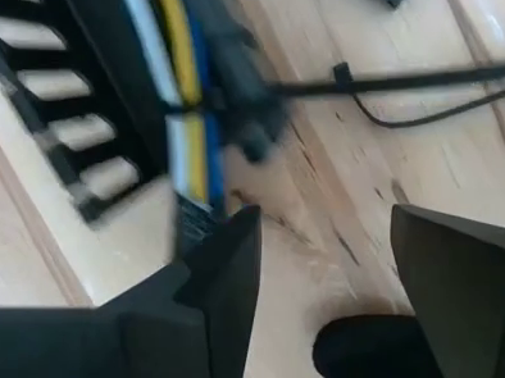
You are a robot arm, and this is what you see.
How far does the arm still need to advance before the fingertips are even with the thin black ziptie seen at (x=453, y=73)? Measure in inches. 1in along the approach axis.
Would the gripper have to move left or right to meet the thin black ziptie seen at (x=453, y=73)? Right, that's it.
